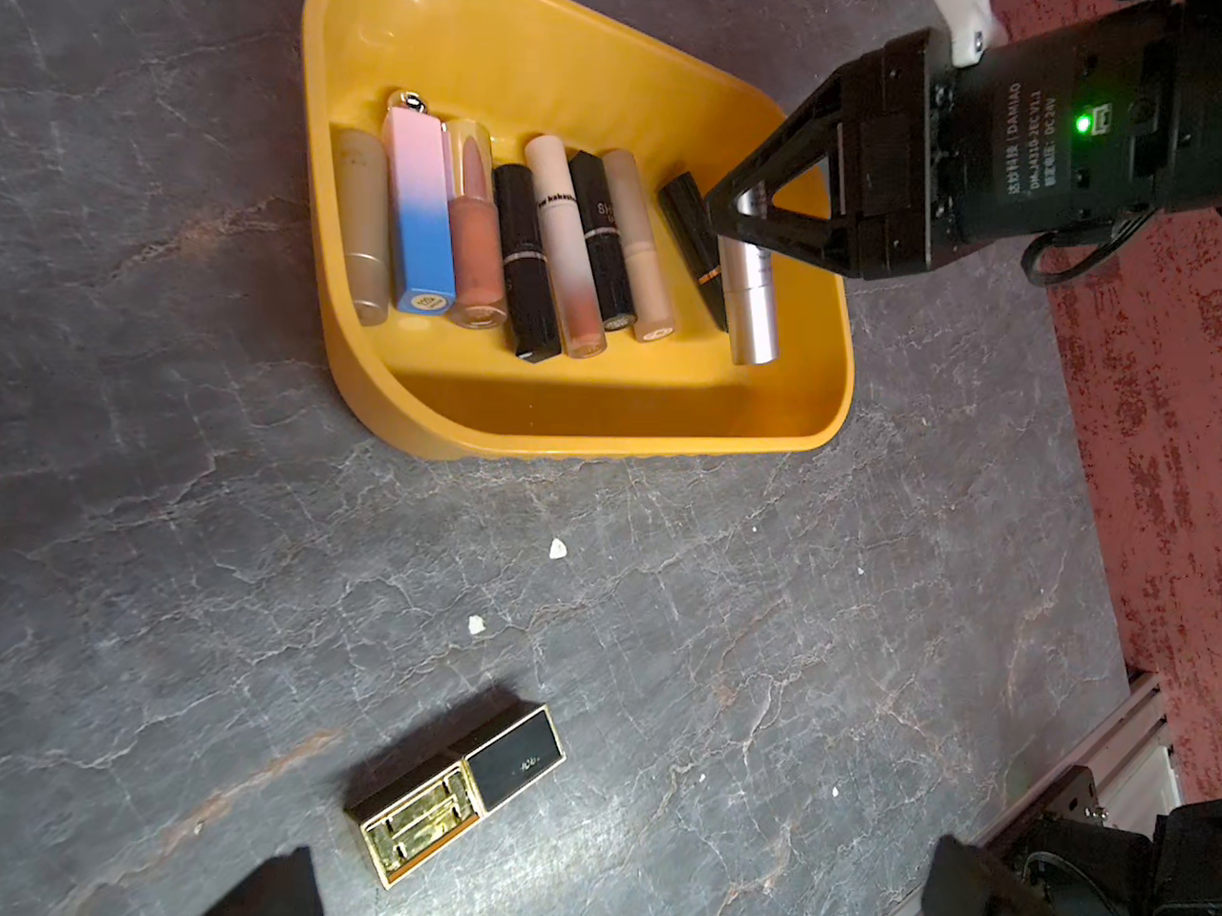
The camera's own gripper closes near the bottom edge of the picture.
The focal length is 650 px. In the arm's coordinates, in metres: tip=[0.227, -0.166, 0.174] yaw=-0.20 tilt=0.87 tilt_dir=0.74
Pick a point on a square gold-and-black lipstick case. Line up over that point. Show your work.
Square gold-and-black lipstick case: pixel (460, 787)
Spot straight below the gripper: (353, 751)
Error right in the image ≈ 0.032 m
Error up in the image ≈ -0.012 m
Image right, in the arm's axes = (cos(yaw), sin(yaw)) = (cos(-0.20), sin(-0.20)) = (0.980, -0.199)
Image up, in the arm's axes = (-sin(yaw), cos(yaw)) = (0.199, 0.980)
Move = error right * image right + error up * image up = 0.032 * (0.980, -0.199) + (-0.012) * (0.199, 0.980) = (0.029, -0.018) m
New position = tip + move = (0.227, -0.166) + (0.029, -0.018) = (0.256, -0.184) m
Length of the move = sqrt(0.029^2 + (-0.018)^2) = 0.034 m
Lined up already (within 0.02 m)? 0.034 >= 0.02, so no
